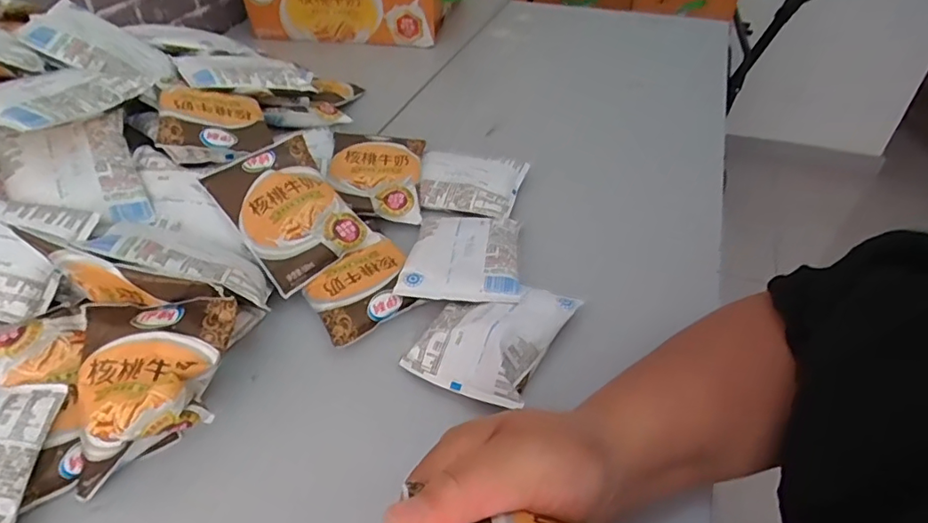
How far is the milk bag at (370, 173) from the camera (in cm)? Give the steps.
Endpoints: (326, 175), (421, 175)
Physical span ≈ 9.7 cm
Span in pixels = 421 - 326 = 95 px
Focal length ≈ 550 px
Distance = focal length × physical span / span in pixels = 550 × 9.7 / 95 = 56.2 cm
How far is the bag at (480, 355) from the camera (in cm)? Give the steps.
Endpoints: (399, 364), (582, 303)
Physical span ≈ 14.5 cm
Span in pixels = √((582 - 399)² + (364 - 303)²) = 193 px
Distance = focal length × physical span / span in pixels = 550 × 14.5 / 193 = 41.3 cm
